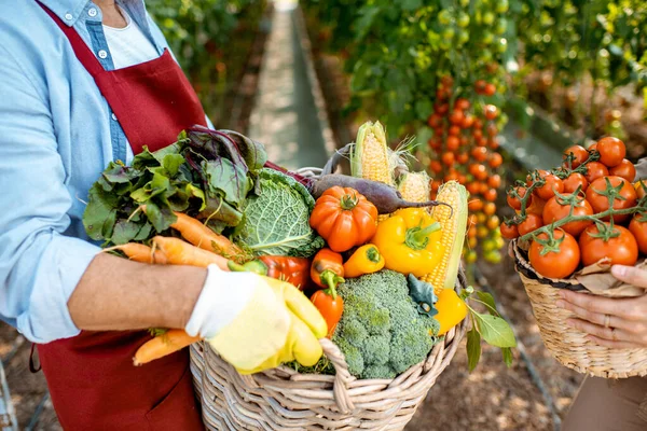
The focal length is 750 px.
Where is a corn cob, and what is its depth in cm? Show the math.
Location: (450, 234)
Edge pixels: (443, 288), (455, 181)
Size in pixels = √((455 − 443)² + (288 − 181)²) = 108 px
Real size ≈ 16.0 cm
Depth = focal length × real size ÷ size in pixels = 750 × 16.0 ÷ 108 = 111.1 cm
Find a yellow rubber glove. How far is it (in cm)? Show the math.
Location: (257, 321)
Edge pixels: (197, 302), (318, 342)
Size in pixels = √((318 − 197)² + (342 − 302)²) = 127 px
Real size ≈ 14.3 cm
Depth = focal length × real size ÷ size in pixels = 750 × 14.3 ÷ 127 = 84.4 cm
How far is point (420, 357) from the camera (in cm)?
94.5
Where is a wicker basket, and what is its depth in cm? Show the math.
Location: (314, 389)
Edge pixels: (200, 400), (450, 361)
Size in pixels = √((450 − 200)² + (400 − 361)²) = 253 px
Real size ≈ 30.7 cm
Depth = focal length × real size ÷ size in pixels = 750 × 30.7 ÷ 253 = 91.0 cm
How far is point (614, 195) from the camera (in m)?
0.98
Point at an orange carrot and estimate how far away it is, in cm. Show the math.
Location: (205, 237)
Edge pixels: (142, 205), (244, 259)
Size in pixels = √((244 − 142)² + (259 − 205)²) = 115 px
Real size ≈ 14.8 cm
Depth = focal length × real size ÷ size in pixels = 750 × 14.8 ÷ 115 = 96.5 cm
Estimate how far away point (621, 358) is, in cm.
101.6
